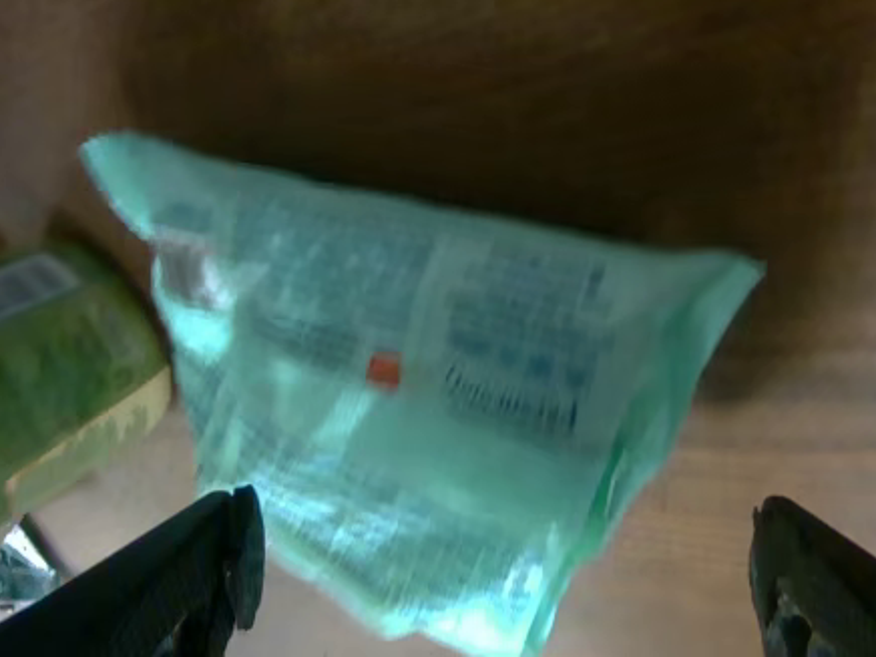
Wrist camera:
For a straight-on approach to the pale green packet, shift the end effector zero inches left and one inch up.
